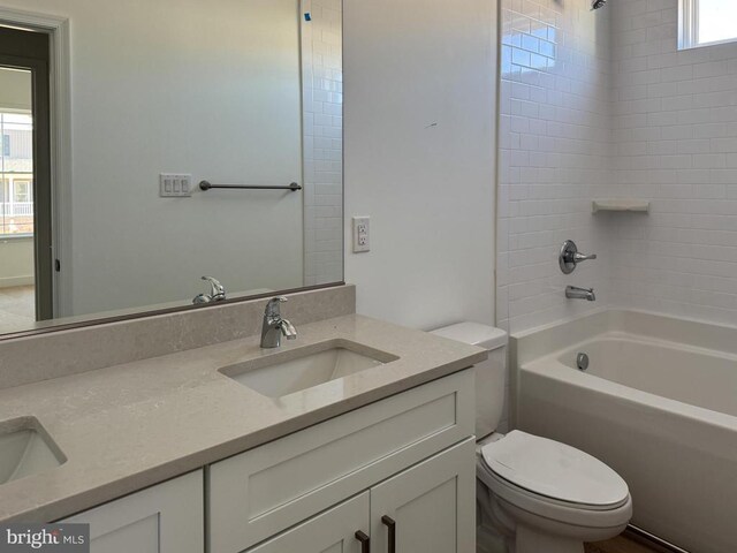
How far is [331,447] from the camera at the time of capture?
3.51 ft

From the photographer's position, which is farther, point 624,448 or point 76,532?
point 624,448

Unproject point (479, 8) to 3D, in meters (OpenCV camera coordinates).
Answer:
(0.43, -1.03, 2.13)

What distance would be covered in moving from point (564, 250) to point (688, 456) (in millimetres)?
1065

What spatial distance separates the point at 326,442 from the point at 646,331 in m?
2.35

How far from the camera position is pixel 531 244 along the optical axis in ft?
8.05

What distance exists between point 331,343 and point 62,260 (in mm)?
686

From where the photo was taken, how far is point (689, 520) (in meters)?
1.92

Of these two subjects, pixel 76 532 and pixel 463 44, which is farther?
pixel 463 44

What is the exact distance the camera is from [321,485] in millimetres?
1053

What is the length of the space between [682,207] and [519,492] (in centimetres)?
183

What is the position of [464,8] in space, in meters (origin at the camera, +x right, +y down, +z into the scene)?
(0.36, -1.00, 2.07)

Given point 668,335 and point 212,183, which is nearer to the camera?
point 212,183

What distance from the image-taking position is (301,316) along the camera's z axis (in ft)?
5.49

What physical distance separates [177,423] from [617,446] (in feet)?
5.66

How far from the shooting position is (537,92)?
2.42 metres

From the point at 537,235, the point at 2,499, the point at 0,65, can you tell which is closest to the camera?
the point at 2,499

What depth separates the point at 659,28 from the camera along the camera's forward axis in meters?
2.72

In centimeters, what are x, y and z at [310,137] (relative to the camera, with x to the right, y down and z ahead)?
(-18, -43, 170)

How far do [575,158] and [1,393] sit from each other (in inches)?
98.2

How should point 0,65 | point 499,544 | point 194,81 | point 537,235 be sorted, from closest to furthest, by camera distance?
point 0,65 → point 194,81 → point 499,544 → point 537,235

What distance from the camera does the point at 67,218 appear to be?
1288 millimetres

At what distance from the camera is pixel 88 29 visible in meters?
1.28
